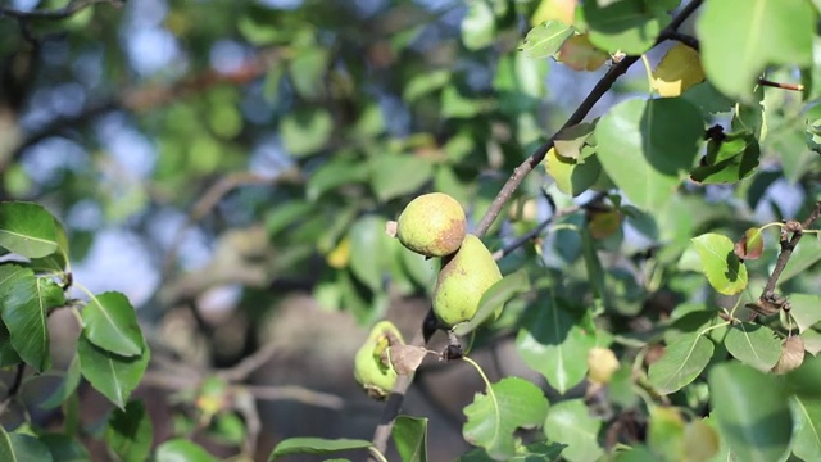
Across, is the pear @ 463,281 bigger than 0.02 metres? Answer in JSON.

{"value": true}

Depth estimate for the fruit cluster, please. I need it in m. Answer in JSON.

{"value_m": 0.785}

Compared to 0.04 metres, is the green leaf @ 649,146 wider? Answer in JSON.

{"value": true}

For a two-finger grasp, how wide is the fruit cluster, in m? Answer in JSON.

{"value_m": 0.080}

